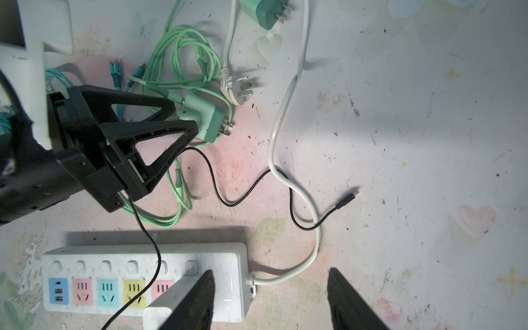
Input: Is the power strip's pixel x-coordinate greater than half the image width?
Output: No
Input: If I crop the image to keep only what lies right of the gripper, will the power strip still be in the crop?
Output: No
